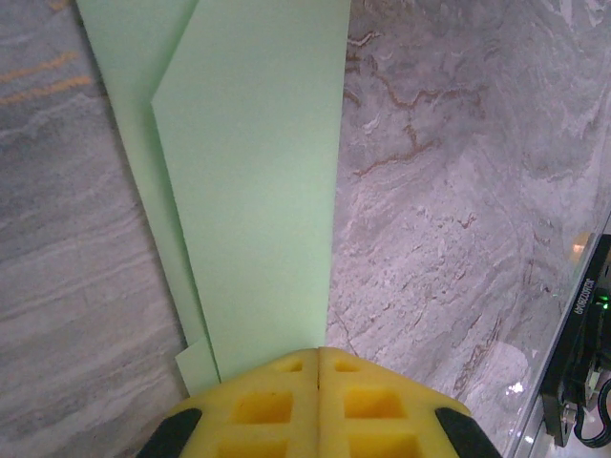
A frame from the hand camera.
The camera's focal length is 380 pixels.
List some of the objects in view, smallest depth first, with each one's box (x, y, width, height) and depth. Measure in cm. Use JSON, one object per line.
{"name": "green paper sheet", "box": [77, 0, 141, 385], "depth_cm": 6.1}
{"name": "green paper sheet", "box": [176, 339, 43, 57], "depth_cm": 7.5}
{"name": "green paper sheet", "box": [153, 0, 197, 380], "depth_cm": 7.5}

